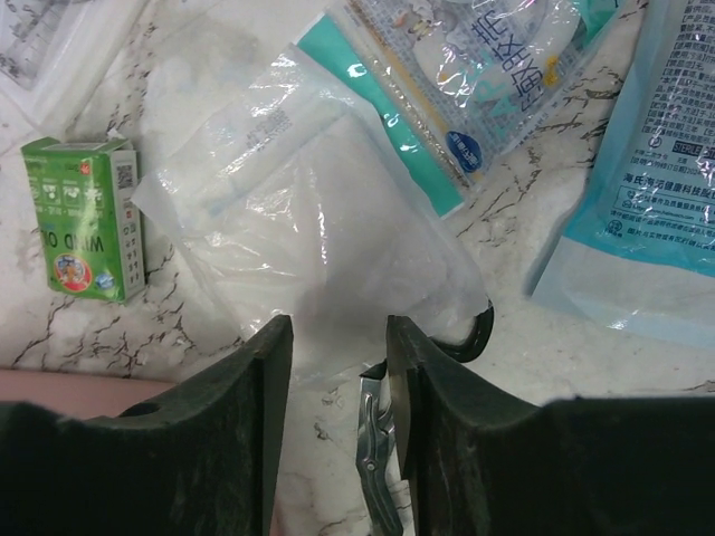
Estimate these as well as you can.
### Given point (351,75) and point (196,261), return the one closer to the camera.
Point (351,75)

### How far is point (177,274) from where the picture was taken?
18.1 centimetres

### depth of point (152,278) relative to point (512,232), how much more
2.7 centimetres

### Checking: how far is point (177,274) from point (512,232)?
13.3 centimetres

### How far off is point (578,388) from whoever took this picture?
17.2 centimetres

